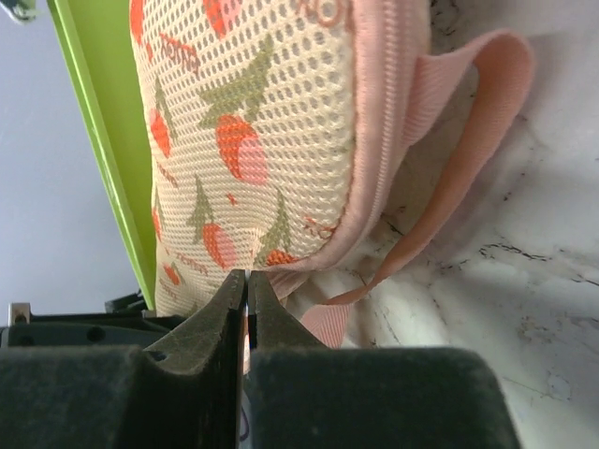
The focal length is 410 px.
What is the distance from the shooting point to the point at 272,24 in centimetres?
9.0

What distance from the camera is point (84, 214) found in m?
0.70

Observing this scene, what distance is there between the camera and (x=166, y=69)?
5.62 inches

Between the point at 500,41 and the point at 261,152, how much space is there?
63 millimetres

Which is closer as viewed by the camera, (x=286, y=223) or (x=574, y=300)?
(x=574, y=300)

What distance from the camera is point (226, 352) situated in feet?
0.24

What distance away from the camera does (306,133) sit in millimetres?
97

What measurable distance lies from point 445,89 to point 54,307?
825 mm

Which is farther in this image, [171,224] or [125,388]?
[171,224]

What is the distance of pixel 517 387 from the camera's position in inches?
4.87

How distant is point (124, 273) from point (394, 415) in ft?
2.70

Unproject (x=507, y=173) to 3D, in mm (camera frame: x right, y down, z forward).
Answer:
(52, -13, 105)

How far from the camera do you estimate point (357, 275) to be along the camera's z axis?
182 millimetres

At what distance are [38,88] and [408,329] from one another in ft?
2.31

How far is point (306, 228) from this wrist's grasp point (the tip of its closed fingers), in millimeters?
41

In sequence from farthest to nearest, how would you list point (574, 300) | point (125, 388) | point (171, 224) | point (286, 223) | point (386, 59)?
1. point (171, 224)
2. point (286, 223)
3. point (574, 300)
4. point (386, 59)
5. point (125, 388)

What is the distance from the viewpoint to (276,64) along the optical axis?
0.10 meters

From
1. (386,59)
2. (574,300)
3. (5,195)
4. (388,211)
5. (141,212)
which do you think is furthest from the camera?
(5,195)

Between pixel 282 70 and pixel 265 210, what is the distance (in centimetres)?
4.9

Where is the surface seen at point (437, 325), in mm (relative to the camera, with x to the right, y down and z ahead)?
(48, 36, 146)

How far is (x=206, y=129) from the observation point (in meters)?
0.14

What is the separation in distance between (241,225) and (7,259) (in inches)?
27.84

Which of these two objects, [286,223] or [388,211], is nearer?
[286,223]

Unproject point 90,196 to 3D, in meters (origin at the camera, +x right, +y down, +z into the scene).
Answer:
(-0.378, -0.050, 0.702)

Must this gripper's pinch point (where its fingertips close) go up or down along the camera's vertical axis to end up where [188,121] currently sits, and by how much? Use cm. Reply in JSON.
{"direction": "up", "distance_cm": 5.7}

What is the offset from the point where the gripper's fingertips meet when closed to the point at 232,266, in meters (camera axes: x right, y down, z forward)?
(-0.010, -0.001, 0.029)

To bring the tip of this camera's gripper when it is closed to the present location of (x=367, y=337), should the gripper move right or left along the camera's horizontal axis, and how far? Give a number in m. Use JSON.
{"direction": "right", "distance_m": 0.051}
